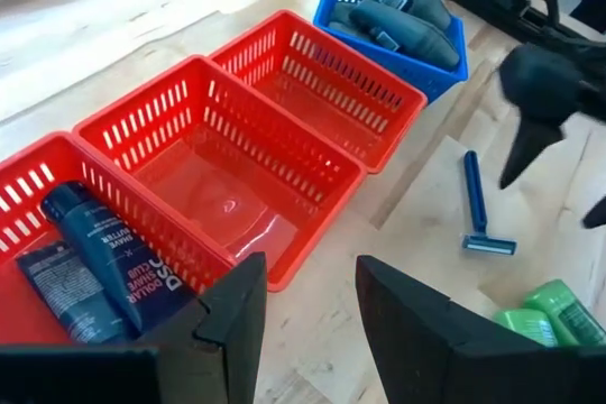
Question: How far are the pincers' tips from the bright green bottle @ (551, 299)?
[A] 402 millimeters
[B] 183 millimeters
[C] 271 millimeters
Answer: [C] 271 millimeters

